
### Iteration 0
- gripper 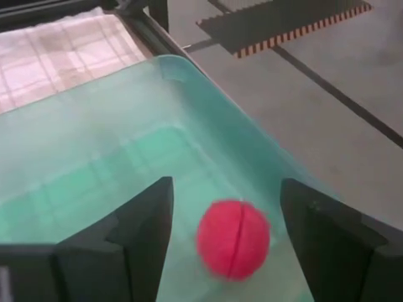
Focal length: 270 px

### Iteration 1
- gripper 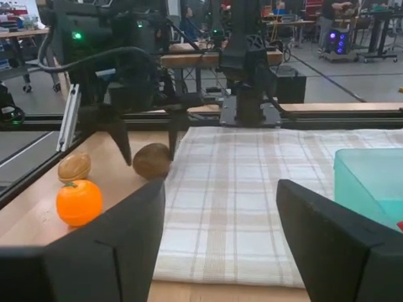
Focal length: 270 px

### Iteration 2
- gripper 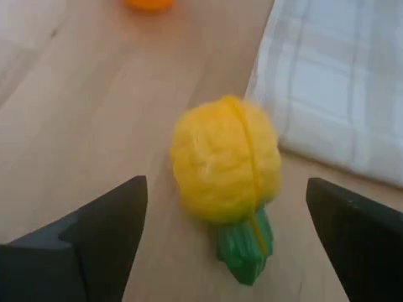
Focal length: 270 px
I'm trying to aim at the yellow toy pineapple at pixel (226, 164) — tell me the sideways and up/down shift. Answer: Right: 1 millimeter, up: 12 millimeters.
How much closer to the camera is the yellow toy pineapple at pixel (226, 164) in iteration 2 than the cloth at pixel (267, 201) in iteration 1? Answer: 243 millimeters.
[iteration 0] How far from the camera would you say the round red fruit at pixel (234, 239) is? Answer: About 153 millimeters.
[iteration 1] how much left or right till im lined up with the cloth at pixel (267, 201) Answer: Right: 79 millimeters.
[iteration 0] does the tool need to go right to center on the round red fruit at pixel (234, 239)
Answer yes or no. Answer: Yes.
